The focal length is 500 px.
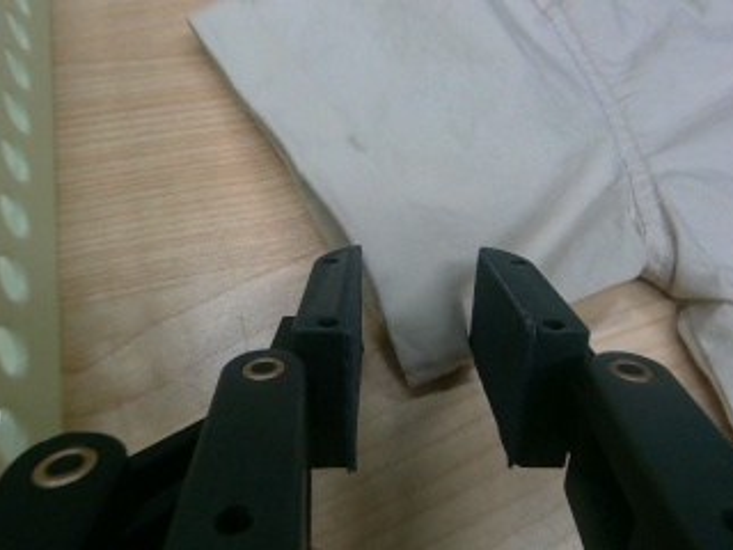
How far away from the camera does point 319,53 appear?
157mm

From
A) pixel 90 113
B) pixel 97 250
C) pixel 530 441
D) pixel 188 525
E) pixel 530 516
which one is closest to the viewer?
pixel 188 525

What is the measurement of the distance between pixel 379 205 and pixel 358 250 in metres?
0.03

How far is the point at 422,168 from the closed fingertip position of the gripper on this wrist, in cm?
4.1

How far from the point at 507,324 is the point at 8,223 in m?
0.10

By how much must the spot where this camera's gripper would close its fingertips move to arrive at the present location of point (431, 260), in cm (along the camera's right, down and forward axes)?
(0.4, -1.1, 0.1)

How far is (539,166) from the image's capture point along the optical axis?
0.14 meters

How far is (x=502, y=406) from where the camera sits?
0.08 metres

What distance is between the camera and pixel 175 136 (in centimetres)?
14.5

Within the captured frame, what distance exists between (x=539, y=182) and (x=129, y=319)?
0.11 metres

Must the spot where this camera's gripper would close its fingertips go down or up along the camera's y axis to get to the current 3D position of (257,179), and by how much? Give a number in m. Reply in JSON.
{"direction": "up", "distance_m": 0.034}

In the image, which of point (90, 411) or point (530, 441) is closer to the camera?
point (530, 441)

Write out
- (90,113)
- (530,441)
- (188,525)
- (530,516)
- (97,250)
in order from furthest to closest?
(90,113) → (97,250) → (530,516) → (530,441) → (188,525)

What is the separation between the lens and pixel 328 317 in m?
0.08

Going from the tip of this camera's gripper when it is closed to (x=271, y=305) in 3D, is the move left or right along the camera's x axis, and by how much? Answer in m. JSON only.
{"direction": "left", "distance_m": 0.034}

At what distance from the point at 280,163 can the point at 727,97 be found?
5.70 inches

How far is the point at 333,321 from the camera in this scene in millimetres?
76

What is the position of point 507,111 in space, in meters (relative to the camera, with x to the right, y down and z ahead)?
(0.042, -0.049, 0.147)

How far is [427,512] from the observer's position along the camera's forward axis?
0.10 m

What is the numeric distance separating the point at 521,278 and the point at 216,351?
0.229 feet

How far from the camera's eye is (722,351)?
0.11 m

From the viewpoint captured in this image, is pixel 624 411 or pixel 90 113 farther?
pixel 90 113

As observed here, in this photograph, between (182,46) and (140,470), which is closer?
(140,470)

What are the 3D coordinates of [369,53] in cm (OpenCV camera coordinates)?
(0.1, -7.0, 15.7)

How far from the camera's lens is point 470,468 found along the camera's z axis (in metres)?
0.11

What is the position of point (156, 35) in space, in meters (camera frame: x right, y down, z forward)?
(-0.070, -0.079, 0.165)

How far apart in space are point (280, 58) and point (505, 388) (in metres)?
0.12
